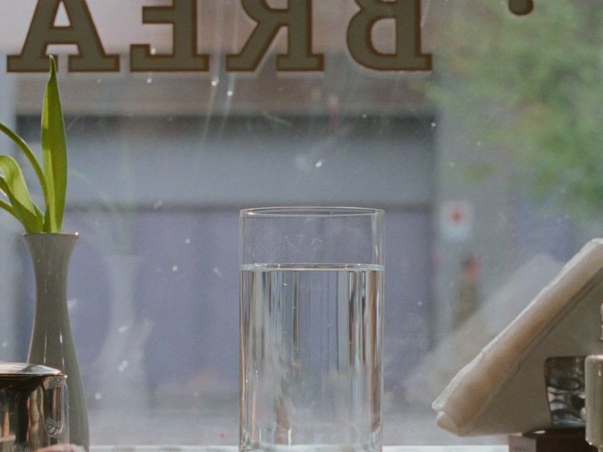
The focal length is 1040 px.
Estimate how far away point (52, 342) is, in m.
0.832
